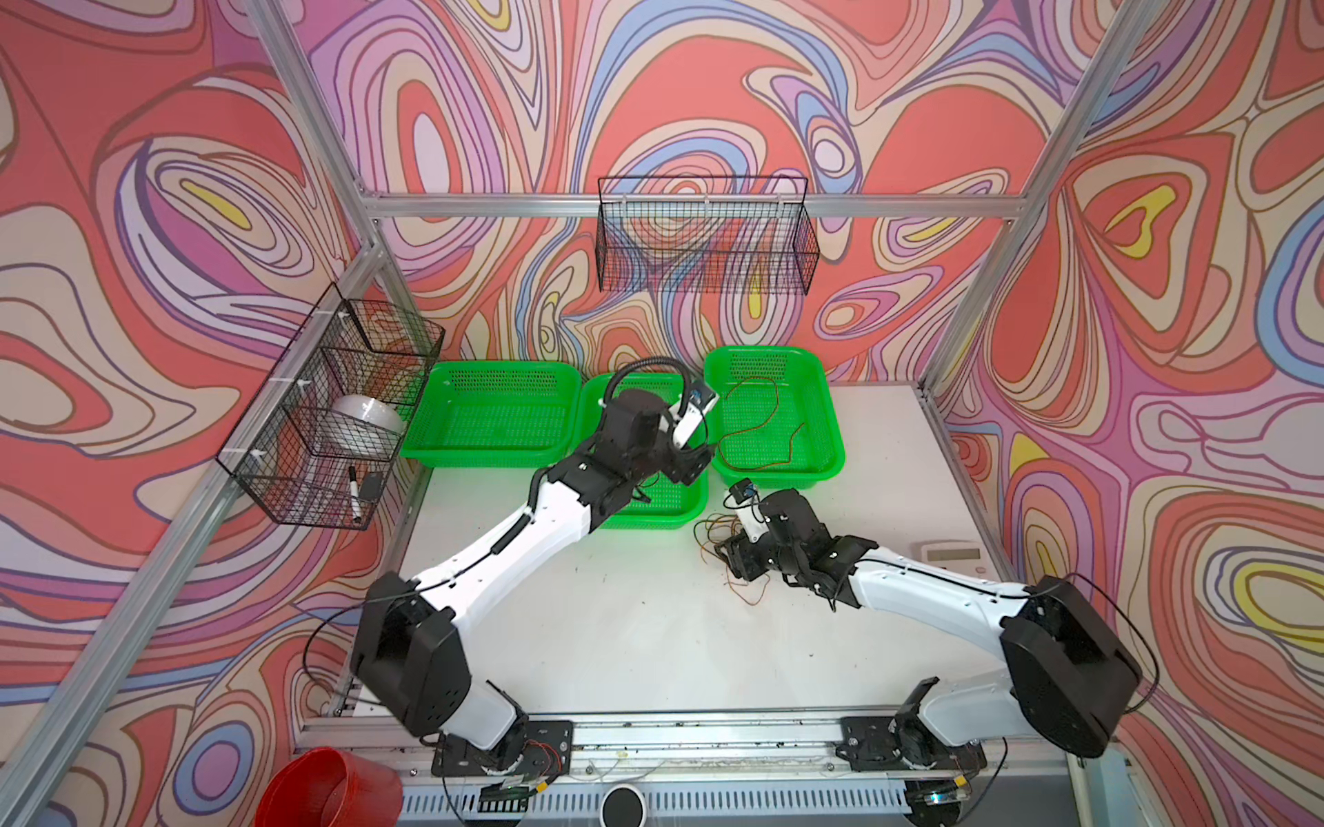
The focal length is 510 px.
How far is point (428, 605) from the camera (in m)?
0.435
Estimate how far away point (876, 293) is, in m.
1.106
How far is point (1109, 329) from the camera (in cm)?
76.9
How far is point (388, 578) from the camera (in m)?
0.443
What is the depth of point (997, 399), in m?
1.031
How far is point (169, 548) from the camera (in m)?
0.552
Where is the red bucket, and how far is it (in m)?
(345, 783), 0.594 m
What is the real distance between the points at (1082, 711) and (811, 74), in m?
0.904
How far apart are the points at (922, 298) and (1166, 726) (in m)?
0.829
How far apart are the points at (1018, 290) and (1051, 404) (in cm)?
25.6
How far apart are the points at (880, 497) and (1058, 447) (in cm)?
31.0
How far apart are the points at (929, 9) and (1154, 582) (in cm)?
88.0
